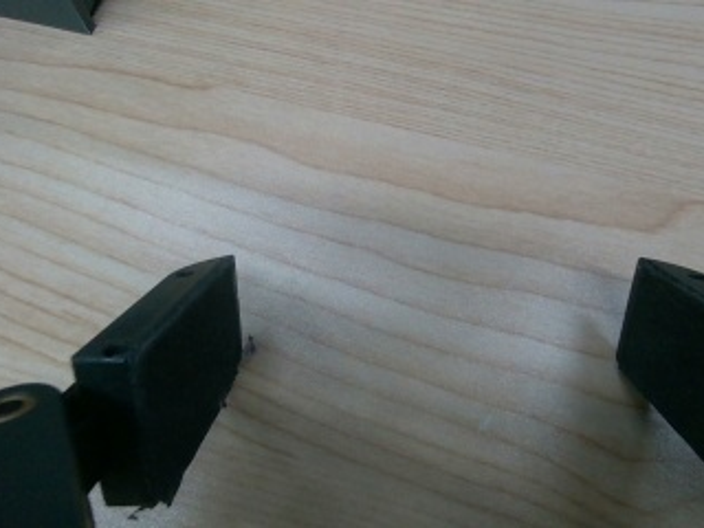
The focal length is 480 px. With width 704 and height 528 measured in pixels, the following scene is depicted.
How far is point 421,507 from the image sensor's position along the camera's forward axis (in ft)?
0.290

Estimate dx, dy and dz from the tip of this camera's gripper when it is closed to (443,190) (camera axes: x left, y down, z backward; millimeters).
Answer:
(-7, -25, -9)

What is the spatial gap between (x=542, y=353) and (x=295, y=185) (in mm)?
72

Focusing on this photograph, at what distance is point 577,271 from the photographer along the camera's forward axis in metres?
0.108

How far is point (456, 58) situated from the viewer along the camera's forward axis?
14.2cm

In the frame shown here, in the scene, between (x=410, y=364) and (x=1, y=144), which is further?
(x=1, y=144)

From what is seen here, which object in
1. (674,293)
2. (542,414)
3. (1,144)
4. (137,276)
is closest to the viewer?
(674,293)

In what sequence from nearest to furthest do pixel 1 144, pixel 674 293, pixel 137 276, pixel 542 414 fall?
1. pixel 674 293
2. pixel 542 414
3. pixel 137 276
4. pixel 1 144

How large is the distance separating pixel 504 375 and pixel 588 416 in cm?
1.8

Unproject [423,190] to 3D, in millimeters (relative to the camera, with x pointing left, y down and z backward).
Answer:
(-18, -19, -121)

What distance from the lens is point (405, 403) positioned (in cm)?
9.7

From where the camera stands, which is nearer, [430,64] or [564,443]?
[564,443]

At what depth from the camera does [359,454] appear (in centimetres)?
9.4

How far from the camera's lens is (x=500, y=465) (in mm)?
91

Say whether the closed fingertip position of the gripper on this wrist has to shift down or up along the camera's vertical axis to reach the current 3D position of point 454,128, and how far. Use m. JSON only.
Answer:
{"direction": "up", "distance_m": 0.044}

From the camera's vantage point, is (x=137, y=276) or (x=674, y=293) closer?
(x=674, y=293)

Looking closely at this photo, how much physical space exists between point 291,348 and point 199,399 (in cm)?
3.0

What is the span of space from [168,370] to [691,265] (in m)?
0.114

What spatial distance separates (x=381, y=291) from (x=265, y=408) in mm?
35

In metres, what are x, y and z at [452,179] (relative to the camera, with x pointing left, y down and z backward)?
(-0.026, -0.022, -0.122)

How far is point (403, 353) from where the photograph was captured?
10.2 cm

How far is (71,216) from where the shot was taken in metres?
0.124

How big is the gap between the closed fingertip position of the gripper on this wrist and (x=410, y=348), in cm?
1.5

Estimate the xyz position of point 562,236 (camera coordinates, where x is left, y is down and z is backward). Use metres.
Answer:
(-0.051, -0.007, -0.113)

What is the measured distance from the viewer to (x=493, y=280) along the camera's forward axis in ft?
0.356

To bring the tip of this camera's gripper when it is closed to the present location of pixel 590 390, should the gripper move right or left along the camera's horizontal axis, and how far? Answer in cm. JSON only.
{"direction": "right", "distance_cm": 3.3}
